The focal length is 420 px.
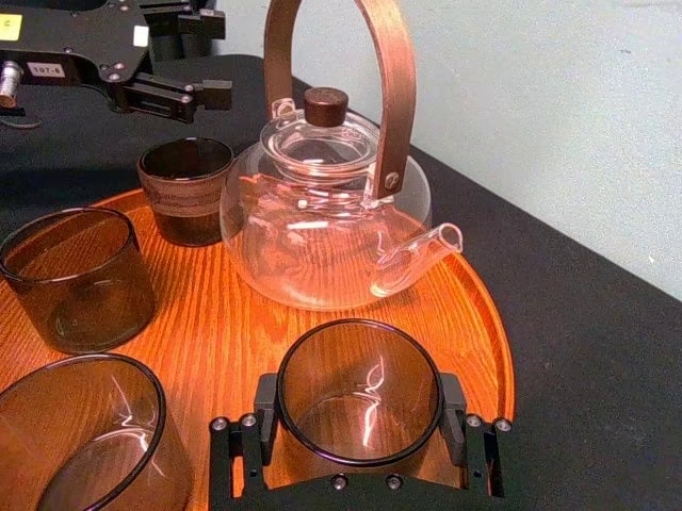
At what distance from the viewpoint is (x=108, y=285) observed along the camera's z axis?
8.86 inches

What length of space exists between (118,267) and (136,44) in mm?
152

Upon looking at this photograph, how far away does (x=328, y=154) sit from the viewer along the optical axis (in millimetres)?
245

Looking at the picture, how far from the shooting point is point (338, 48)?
1.828 ft

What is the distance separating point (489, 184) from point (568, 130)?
0.10 metres

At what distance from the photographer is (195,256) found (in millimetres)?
314

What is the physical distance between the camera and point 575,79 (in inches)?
12.66

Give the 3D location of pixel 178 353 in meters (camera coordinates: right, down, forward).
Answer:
(-0.097, 0.054, 0.245)

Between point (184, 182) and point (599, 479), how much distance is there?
295 millimetres

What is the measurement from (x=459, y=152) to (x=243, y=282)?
278 mm

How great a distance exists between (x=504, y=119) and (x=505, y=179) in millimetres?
56

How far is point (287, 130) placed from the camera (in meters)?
0.26

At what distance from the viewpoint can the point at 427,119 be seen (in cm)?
46.5

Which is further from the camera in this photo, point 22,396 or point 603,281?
point 603,281

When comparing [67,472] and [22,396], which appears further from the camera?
[67,472]

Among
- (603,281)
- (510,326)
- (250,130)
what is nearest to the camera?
(510,326)

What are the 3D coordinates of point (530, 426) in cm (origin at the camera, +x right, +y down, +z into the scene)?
(10.0, 8.8, 22.4)

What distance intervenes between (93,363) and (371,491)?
0.12 meters

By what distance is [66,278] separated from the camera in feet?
0.68

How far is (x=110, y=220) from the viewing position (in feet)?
0.84

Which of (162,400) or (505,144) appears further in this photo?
(505,144)

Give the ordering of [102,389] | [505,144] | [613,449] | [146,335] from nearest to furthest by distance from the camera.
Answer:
[102,389] → [613,449] → [146,335] → [505,144]

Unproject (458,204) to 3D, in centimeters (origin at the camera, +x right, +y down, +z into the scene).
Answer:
(10.9, -5.4, 39.6)
